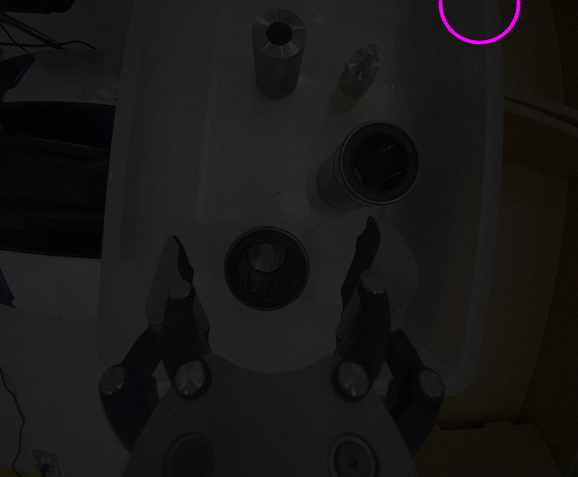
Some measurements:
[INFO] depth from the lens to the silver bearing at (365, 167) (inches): 7
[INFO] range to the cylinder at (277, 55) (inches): 6
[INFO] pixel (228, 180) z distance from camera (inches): 8
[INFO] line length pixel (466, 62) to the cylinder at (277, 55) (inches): 5
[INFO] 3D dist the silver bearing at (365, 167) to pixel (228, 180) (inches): 5
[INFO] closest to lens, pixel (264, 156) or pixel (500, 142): pixel (500, 142)
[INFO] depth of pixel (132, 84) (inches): 4
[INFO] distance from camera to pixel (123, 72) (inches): 4
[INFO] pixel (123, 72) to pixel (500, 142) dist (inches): 7
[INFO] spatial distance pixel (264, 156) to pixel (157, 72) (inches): 4
